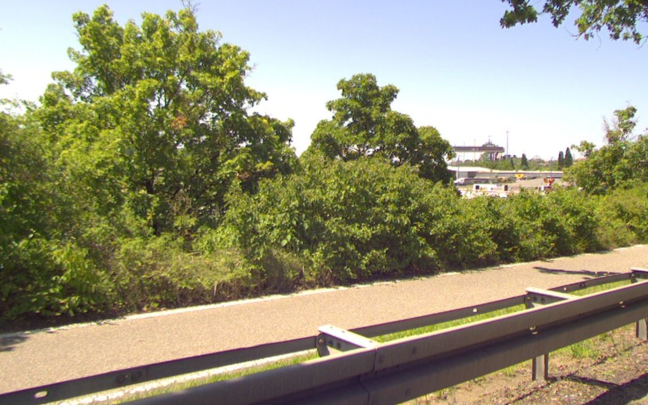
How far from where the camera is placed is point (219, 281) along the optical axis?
6735mm

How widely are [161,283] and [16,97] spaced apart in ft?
9.25

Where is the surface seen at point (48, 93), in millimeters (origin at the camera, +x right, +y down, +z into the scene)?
(-4857, -1852, 10343)

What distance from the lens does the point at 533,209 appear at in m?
12.3

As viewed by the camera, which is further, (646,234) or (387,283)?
(646,234)

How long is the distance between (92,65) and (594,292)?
8.25m

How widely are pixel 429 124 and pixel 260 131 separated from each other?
35.1ft

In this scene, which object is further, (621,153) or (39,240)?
(621,153)

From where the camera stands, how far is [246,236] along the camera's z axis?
808cm

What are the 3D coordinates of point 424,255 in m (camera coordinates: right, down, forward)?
(1.55, 0.78, 9.16)

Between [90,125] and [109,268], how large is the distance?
4.66 meters

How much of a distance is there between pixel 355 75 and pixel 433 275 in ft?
35.0

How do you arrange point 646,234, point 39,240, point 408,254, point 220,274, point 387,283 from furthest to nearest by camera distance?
point 646,234, point 408,254, point 387,283, point 220,274, point 39,240

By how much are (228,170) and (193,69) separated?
2.03 meters

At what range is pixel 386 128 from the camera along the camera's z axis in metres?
16.8

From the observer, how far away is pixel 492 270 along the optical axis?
9.64 meters

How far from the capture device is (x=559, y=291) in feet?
25.1

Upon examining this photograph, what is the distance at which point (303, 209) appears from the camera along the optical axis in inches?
316

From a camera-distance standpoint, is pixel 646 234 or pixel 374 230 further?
pixel 646 234

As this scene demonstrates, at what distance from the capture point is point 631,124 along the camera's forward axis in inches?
1000

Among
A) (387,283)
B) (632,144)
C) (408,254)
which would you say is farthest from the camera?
(632,144)

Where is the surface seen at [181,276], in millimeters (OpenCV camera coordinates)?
(-1541, 777, 6423)

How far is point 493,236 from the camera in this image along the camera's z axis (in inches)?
420
